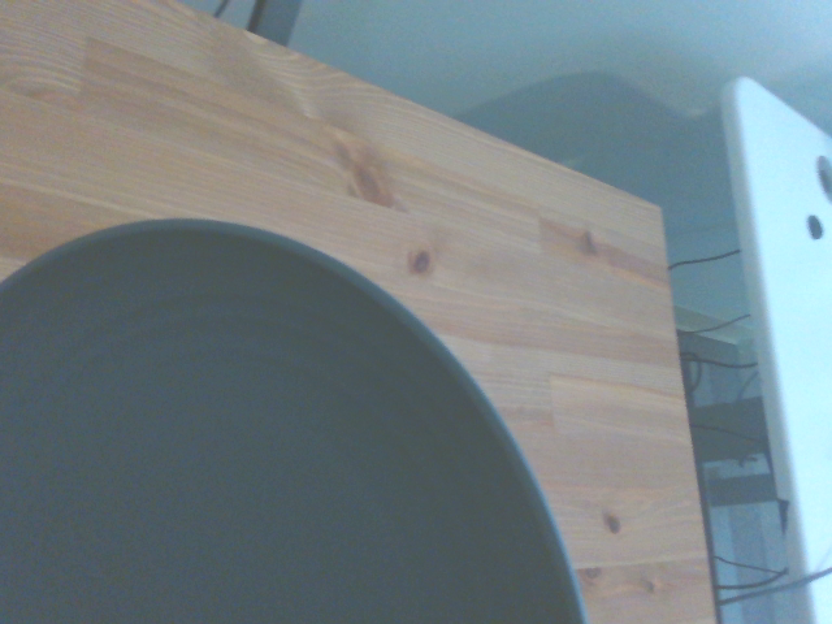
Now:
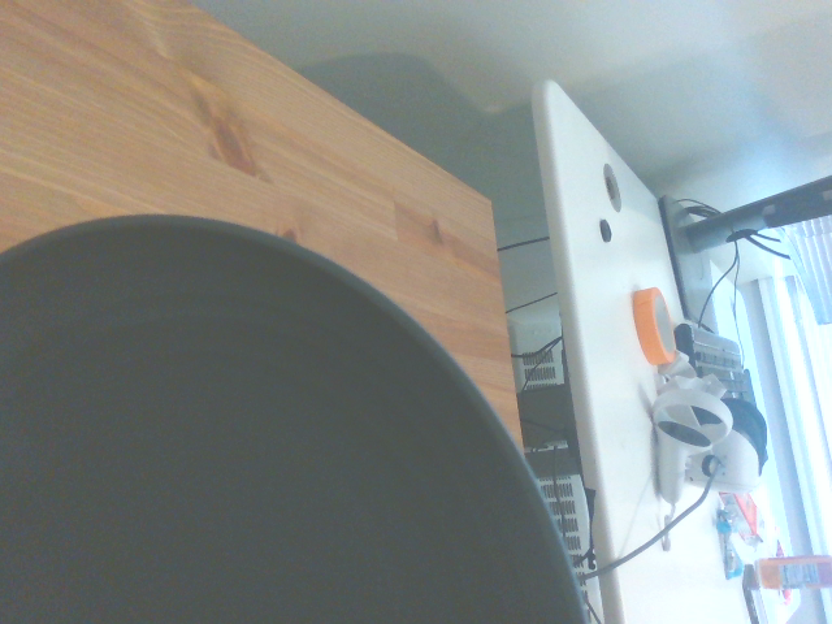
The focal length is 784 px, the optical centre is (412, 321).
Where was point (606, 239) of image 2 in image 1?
[816, 236]
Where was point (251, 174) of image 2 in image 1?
[387, 206]
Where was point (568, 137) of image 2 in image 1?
[766, 132]
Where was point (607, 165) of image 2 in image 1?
[822, 157]
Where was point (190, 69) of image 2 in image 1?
[333, 124]
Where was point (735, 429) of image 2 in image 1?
out of view
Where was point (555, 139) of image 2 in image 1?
[746, 137]
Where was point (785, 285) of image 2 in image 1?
out of view
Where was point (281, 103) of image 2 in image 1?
[419, 141]
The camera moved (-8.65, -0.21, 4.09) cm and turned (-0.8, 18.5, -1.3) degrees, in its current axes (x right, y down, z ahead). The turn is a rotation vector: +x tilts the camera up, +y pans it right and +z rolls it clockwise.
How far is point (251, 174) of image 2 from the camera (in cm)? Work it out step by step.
Same point in image 1: (387, 206)
Lens distortion: small
With the camera's turn undone = (387, 206) rotated by (0.8, -18.5, 1.3) degrees = (124, 183)
Disparity in x = 124 - 251 = -127 px
Pixels from centre = 124 - 412 = -288 px
Depth = (focal length · move right - pixels from centre · move ahead) / disparity = (784 · (-8.65) - (-288) · 4.09) / (-127) = (-6781.6 - (-1177.92)) / (-127) = -5603.68 / (-127) = 44.1 cm
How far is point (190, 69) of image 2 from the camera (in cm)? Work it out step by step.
Same point in image 1: (333, 124)
Lens distortion: small
With the camera's turn undone = (333, 124) rotated by (0.8, -18.5, 1.3) degrees = (63, 89)
Disparity in x = 63 - 190 = -127 px
Pixels from centre = 63 - 412 = -349 px
Depth = (focal length · move right - pixels from centre · move ahead) / disparity = (784 · (-8.65) - (-349) · 4.09) / (-127) = (-6781.6 - (-1427.41)) / (-127) = -5354.19 / (-127) = 42.2 cm
